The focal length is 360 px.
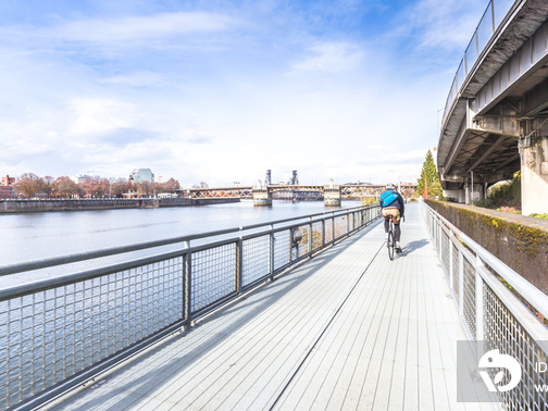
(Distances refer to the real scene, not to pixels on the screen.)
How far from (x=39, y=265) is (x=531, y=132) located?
17.4 meters

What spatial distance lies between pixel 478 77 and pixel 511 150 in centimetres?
1456

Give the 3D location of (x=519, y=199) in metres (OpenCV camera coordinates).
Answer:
(17.09, -0.39, 24.64)

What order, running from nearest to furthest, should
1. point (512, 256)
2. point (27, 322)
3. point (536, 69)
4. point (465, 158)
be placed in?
point (512, 256), point (27, 322), point (536, 69), point (465, 158)

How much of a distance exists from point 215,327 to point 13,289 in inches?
85.3

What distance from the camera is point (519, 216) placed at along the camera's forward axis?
7539 mm

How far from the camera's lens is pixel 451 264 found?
525 centimetres

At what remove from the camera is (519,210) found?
1943 centimetres

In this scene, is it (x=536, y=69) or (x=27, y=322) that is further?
(x=536, y=69)

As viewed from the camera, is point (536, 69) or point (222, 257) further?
point (536, 69)

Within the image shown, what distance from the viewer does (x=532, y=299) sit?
5.09 feet

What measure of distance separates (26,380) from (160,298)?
349cm

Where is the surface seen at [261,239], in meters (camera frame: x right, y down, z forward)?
(-0.20, 0.59, 6.15)

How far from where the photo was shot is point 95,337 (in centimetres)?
562

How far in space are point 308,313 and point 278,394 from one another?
1.89 metres

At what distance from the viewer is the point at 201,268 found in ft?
15.5

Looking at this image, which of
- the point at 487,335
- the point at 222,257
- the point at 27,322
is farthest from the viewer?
the point at 27,322

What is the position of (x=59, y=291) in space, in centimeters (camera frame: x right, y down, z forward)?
(-532, 216, 910)

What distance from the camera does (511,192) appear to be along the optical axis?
1153 inches

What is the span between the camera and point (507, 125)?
48.9ft

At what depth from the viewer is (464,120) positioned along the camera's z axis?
17.5 meters

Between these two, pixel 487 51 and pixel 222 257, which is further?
pixel 487 51

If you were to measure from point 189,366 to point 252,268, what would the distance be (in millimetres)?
2949
